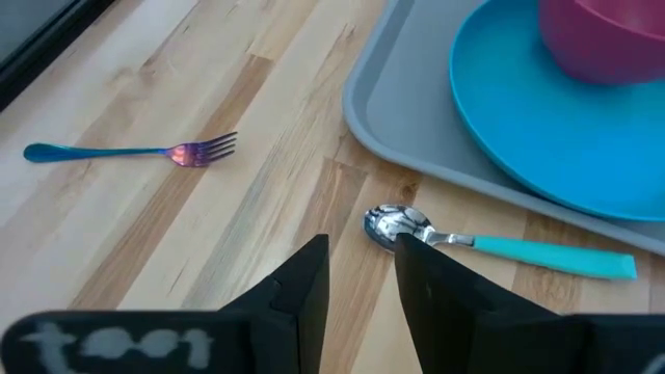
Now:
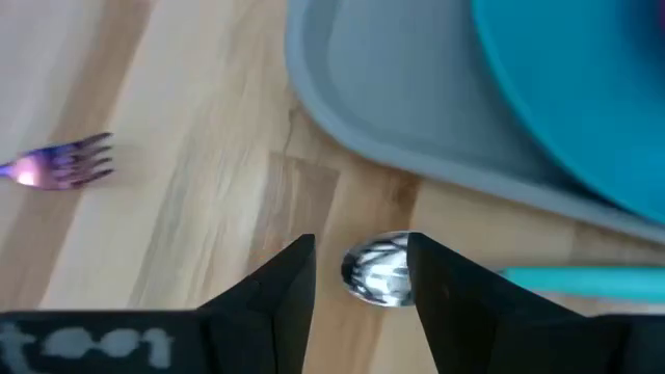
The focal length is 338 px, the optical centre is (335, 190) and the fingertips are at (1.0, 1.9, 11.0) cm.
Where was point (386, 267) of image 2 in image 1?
[393, 218]
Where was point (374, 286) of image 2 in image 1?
[384, 227]
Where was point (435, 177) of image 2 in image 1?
[430, 173]
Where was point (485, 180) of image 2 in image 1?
[460, 175]
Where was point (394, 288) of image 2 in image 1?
[395, 231]
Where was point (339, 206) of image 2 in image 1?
[365, 192]
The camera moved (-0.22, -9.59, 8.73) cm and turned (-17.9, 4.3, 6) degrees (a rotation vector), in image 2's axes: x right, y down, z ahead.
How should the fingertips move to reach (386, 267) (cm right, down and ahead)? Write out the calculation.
Match in image 1: (393, 218)
Lens distortion: small
Corrected for the turn = (393, 218) rotated by (17.9, -4.3, -6) degrees = (365, 106)
Parallax in y = 106 - 267 = -161 px
Pixels from centre = 106 - 190 = -84 px
Depth = (focal length · move down - pixels from centre · move ahead) / parallax = (338 · (-9.59) - (-84) · 8.73) / (-161) = (-3241.42 - (-733.32)) / (-161) = -2508.1 / (-161) = 15.6 cm
Right of the camera = (x - centre x) · depth / focal length = (386 - 335) · 15.6 / 338 = 2.4 cm
Down from the camera = (y - centre y) · depth / focal length = (267 - 190) · 15.6 / 338 = 3.6 cm
From the fingertips = (right, down, depth) - fingertips = (2.4, 3.6, 15.6) - (1.0, 1.9, 11.0) = (1.4, 1.7, 4.6) cm
Would closing now pinch that exact spot? no
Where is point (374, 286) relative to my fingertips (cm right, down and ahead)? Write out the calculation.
Match in image 1: (384, 227)
Lens distortion: small
Corrected for the turn = (384, 227) rotated by (17.9, -4.3, -6) degrees = (357, 116)
Parallax in y = 116 - 286 = -170 px
Pixels from centre = 116 - 190 = -74 px
Depth = (focal length · move down - pixels from centre · move ahead) / parallax = (338 · (-9.59) - (-74) · 8.73) / (-170) = (-3241.42 - (-646.02)) / (-170) = -2595.4 / (-170) = 15.3 cm
Right of the camera = (x - centre x) · depth / focal length = (374 - 335) · 15.3 / 338 = 1.8 cm
Down from the camera = (y - centre y) · depth / focal length = (286 - 190) · 15.3 / 338 = 4.3 cm
From the fingertips = (right, down, depth) - fingertips = (1.8, 4.3, 15.3) - (1.0, 1.9, 11.0) = (0.8, 2.4, 4.3) cm
Would closing now pinch that exact spot? no
